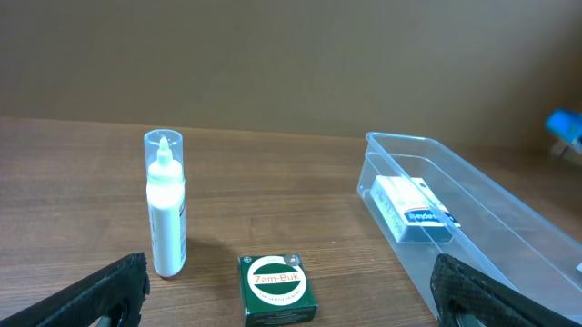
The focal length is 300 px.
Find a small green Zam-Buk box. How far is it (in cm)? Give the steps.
Location: (279, 303)
Edge pixels: (241, 293), (309, 286)
Size in pixels = sqrt((309 - 241)^2 + (293 - 286)^2) = 68 px
True size: about 6.3 cm
Distance = focal length * true size / size in pixels = 300 * 6.3 / 68 = 27.8 cm
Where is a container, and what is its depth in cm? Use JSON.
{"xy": [507, 242], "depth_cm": 35.1}
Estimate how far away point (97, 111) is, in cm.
52.9
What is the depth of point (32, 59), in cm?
46.4
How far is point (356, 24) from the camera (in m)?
0.56
